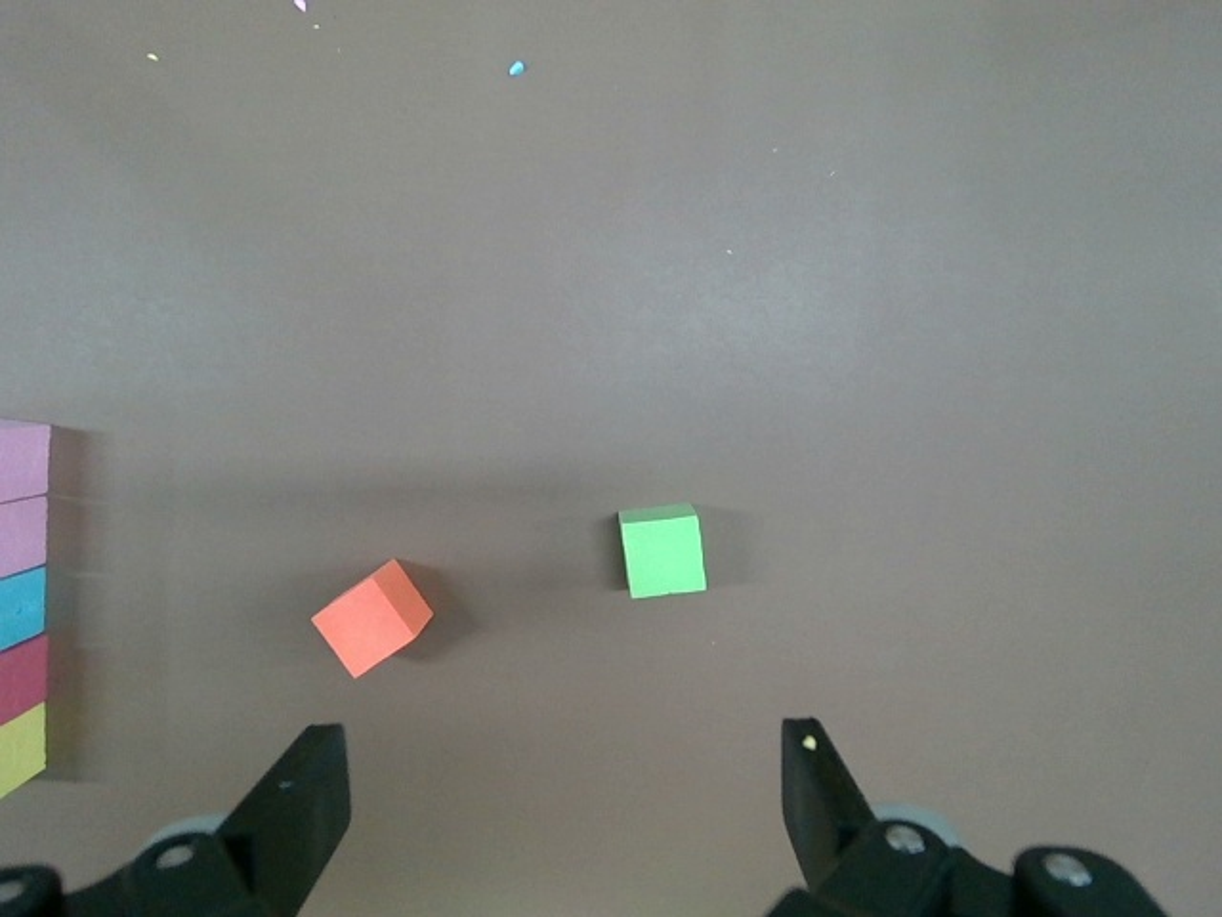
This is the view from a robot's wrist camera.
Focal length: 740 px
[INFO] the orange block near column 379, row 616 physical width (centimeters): 7.7
